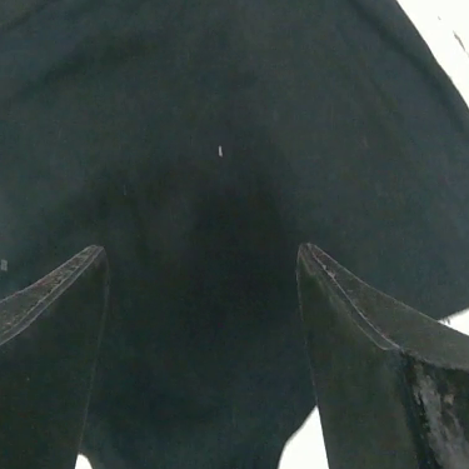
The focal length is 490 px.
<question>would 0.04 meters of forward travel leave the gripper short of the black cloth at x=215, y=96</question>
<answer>yes</answer>
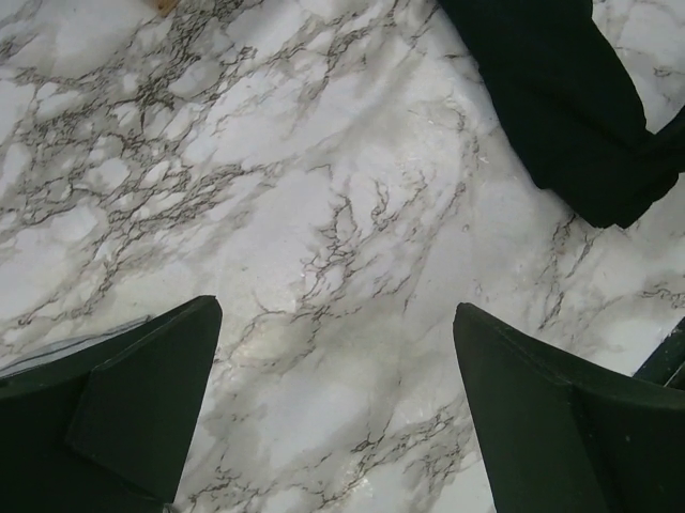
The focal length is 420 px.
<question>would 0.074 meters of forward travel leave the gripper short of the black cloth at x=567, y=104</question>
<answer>yes</answer>
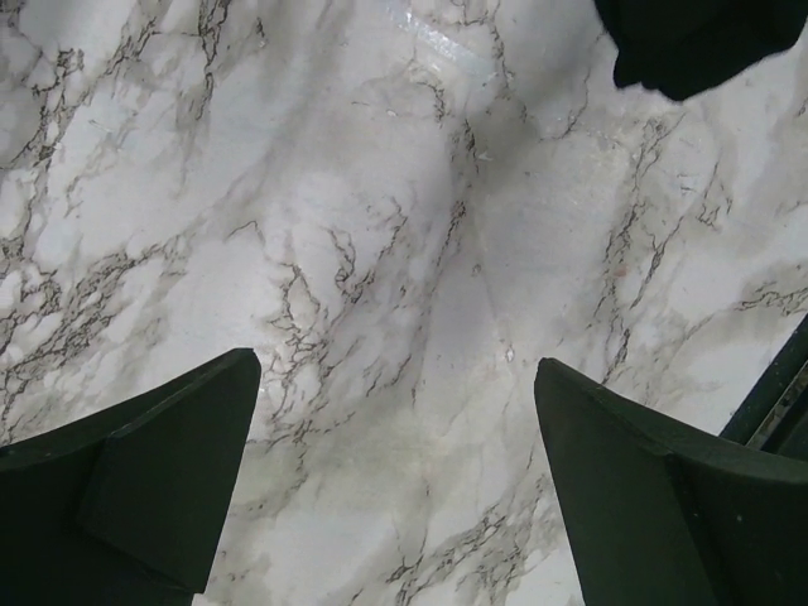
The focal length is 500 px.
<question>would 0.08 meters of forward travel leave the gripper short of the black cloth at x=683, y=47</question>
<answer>no</answer>
